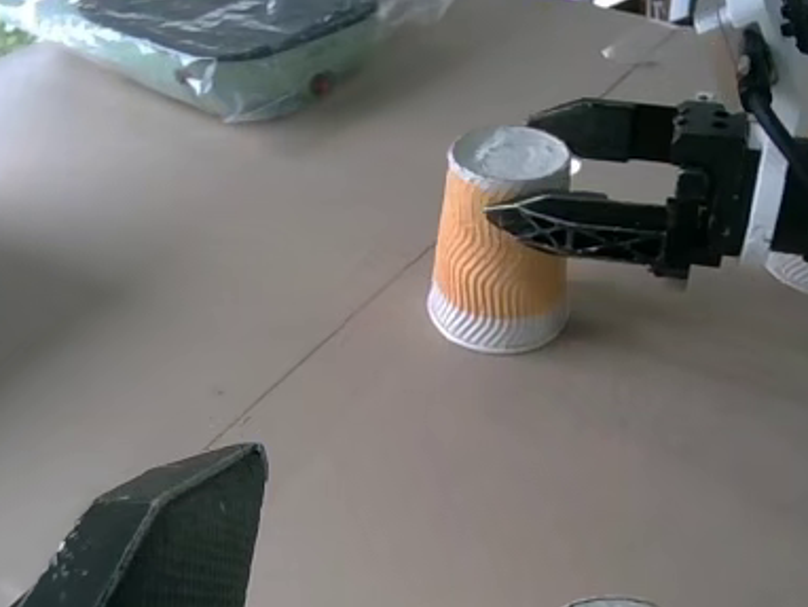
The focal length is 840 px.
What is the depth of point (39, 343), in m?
0.36
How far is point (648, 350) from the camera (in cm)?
37.9
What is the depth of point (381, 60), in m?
0.59
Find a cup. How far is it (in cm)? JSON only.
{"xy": [496, 295], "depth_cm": 35.5}
